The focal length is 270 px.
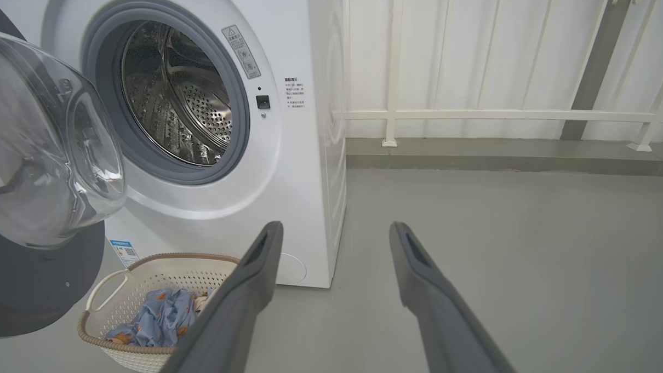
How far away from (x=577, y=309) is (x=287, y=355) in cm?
61.9

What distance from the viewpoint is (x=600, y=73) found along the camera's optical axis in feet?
3.41

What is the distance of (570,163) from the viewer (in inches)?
44.61

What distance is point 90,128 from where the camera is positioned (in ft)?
1.21

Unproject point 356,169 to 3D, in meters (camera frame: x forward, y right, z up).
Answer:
(1.287, 0.120, 0.079)

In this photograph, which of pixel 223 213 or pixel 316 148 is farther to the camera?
pixel 223 213

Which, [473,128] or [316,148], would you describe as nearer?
[316,148]

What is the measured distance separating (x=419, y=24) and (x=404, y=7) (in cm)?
9.1

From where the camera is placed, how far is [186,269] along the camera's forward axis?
61.1cm

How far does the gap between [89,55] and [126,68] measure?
0.10 m

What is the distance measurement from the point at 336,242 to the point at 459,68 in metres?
0.93

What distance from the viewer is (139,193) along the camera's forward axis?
585mm

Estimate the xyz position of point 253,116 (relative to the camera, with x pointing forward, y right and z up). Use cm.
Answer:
(46.7, -13.4, 12.1)

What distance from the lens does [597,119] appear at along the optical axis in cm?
108.9

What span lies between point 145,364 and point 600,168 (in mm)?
1619

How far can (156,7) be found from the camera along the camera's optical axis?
0.40 metres

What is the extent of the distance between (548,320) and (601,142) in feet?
3.73

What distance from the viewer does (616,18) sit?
943 mm

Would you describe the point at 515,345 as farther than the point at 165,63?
No

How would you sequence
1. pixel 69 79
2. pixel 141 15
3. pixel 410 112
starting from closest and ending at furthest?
pixel 69 79 → pixel 141 15 → pixel 410 112

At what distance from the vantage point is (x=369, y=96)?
1248 millimetres

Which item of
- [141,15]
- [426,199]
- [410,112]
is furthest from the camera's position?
[410,112]

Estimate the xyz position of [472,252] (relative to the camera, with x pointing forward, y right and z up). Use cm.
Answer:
(75.1, 38.8, -18.3)
